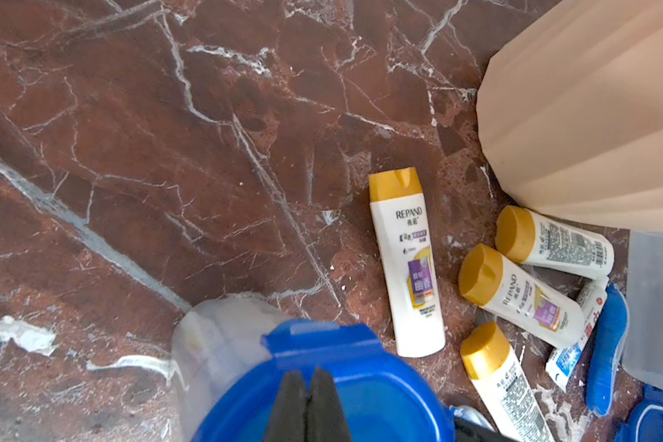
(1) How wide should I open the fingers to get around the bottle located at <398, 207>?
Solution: Just about 35 millimetres.
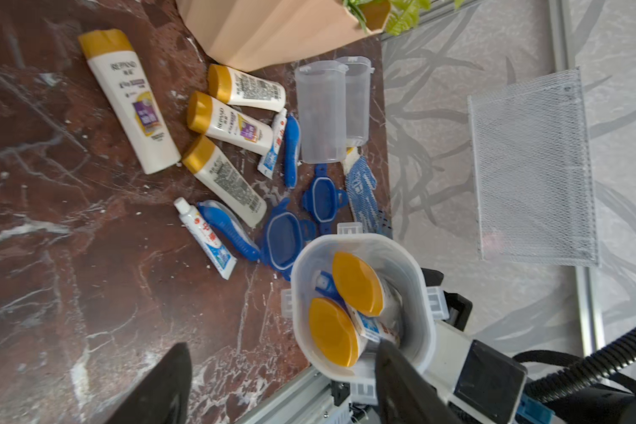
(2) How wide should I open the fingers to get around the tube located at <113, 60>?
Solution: Just about 37 millimetres.
